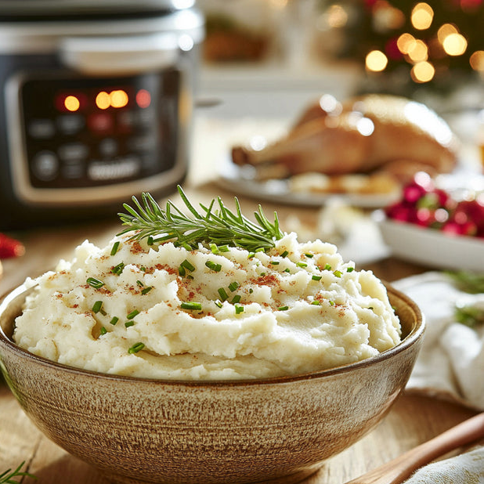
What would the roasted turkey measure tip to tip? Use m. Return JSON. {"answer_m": 0.229}
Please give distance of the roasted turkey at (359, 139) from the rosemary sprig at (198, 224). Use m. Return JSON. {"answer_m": 0.548}
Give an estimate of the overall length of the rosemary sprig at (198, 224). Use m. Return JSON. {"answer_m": 0.096}
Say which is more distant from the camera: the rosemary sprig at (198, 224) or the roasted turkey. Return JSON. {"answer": "roasted turkey"}
